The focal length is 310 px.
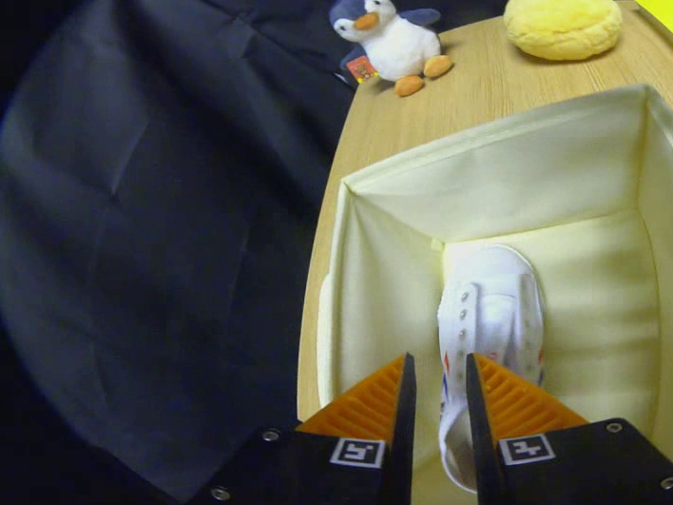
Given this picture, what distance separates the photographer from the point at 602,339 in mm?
170

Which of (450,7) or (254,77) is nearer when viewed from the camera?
(450,7)

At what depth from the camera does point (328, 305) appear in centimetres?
17.1

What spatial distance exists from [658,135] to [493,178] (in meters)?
0.10

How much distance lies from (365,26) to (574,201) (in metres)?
0.40

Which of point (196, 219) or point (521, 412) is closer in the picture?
point (521, 412)

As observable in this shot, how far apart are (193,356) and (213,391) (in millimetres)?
117

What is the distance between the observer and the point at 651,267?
14.7 cm

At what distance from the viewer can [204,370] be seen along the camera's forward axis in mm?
689

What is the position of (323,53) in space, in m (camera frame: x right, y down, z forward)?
(-0.086, -0.614, 0.704)

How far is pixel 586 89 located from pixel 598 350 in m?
0.33

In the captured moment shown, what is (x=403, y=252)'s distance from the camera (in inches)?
9.11

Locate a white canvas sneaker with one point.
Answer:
(489, 311)

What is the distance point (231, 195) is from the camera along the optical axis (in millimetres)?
787

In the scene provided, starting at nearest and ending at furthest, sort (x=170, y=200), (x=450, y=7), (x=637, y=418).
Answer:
(x=637, y=418) → (x=450, y=7) → (x=170, y=200)

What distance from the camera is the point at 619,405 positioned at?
0.466 feet

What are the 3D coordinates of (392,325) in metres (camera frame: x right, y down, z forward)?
(0.035, 0.057, 0.205)

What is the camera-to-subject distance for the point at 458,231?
0.24 meters
